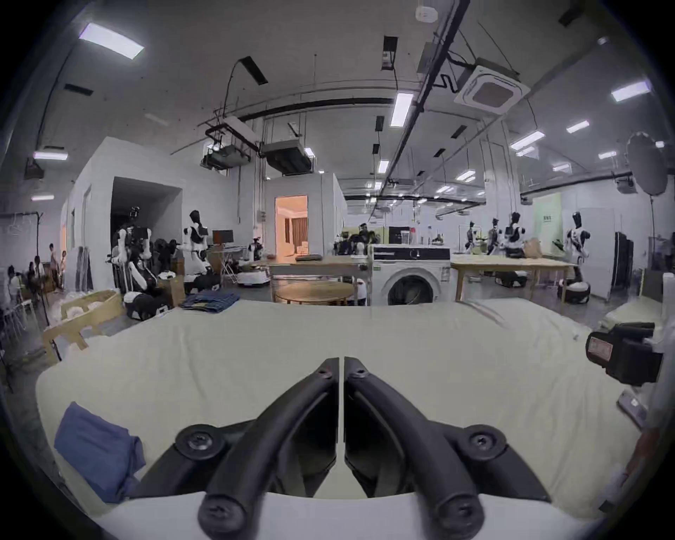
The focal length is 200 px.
Prompt: Say whether the point at column 265, row 351 sits closer to the lens than the point at column 213, row 208 does. True or false?
Response: true

Prompt: Please report the distance between the lens and the point at column 314, row 141.
Response: 7.07 m

Prompt: How much more distant than the point at column 197, row 188 is the point at column 373, row 106?
Response: 0.80 m

Prompt: Where along the depth axis is the point at column 236, row 173, counting from the camera?
Response: 5.35 m

Prompt: How far into the scene is the point at column 407, row 162, counting from the camera?
Response: 7.94 m

Prompt: Find the real distance, not the image one, between the point at column 265, row 351 and the point at column 314, row 141.
Response: 8.59 m

Prompt: What distance is there between the point at column 407, row 162 and the point at column 197, row 188?
Response: 8.33 m

